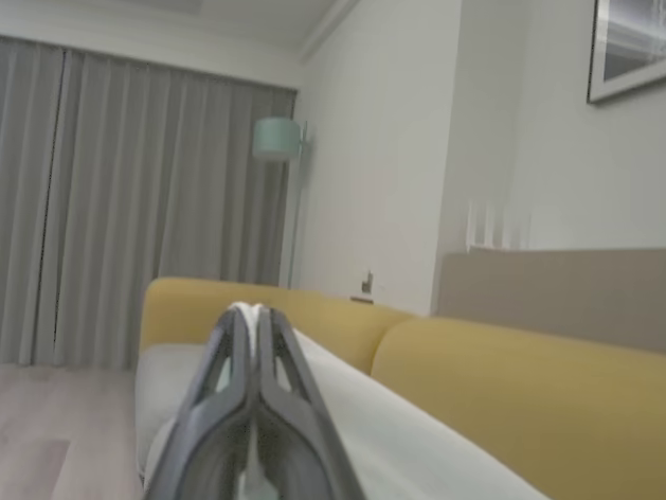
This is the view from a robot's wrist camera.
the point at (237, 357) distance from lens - 8.7 centimetres
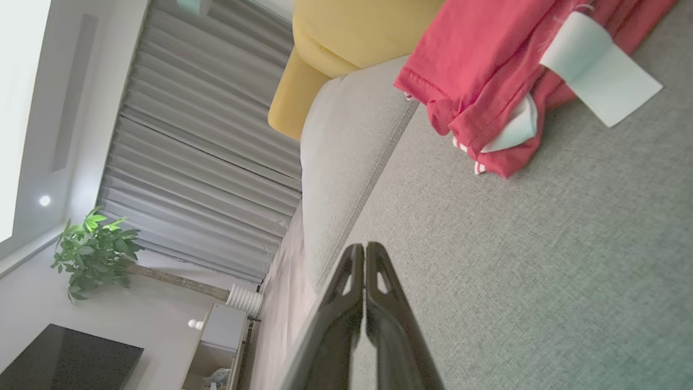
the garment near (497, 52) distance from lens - 17.6 centimetres
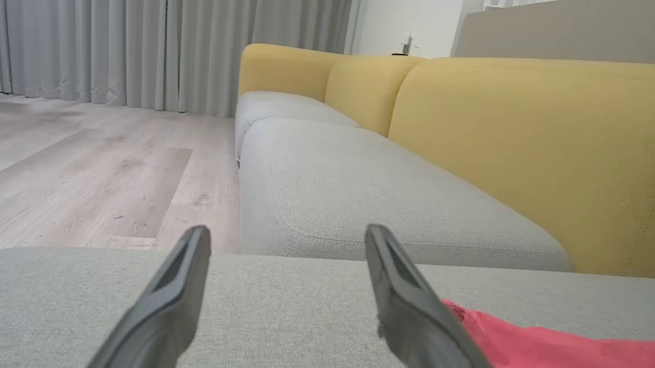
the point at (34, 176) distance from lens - 147.8 centimetres
